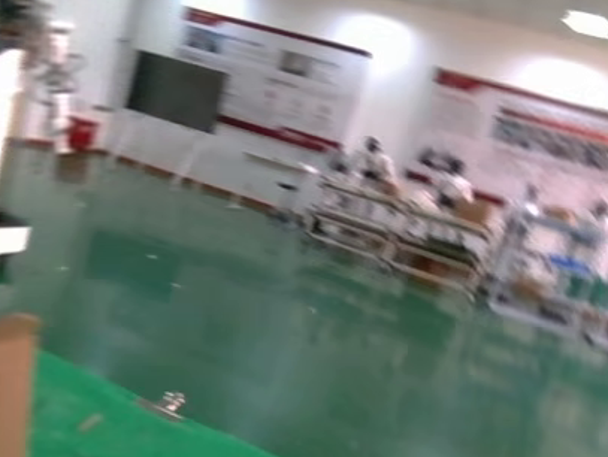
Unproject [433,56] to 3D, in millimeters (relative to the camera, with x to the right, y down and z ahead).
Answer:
(1390, -1839, 6319)

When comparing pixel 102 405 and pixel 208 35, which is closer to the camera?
pixel 102 405

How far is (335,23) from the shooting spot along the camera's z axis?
6629mm

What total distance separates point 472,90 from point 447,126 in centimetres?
44.9

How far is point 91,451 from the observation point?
2.259ft

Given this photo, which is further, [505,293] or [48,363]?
[505,293]

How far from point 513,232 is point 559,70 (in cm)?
179.1

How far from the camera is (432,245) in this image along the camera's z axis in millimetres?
5738

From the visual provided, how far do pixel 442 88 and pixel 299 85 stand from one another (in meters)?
1.575

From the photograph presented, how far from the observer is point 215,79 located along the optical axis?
22.472ft

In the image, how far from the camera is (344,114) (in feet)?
21.319

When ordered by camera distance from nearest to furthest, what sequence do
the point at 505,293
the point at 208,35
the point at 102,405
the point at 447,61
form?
the point at 102,405, the point at 505,293, the point at 447,61, the point at 208,35

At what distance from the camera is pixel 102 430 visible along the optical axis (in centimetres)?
73.8

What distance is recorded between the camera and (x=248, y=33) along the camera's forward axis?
683.8cm

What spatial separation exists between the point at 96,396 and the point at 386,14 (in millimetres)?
6351

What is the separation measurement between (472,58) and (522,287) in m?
2.465

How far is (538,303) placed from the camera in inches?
216.85

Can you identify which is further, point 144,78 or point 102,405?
point 144,78

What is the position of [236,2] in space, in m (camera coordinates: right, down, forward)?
(-0.779, -2.625, 6.945)

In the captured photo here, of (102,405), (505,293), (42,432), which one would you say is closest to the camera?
(42,432)

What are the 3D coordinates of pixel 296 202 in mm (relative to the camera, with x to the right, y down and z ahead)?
(-80, -282, 6505)

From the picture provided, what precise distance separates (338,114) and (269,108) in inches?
31.41

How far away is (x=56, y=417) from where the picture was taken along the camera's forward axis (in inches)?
29.04
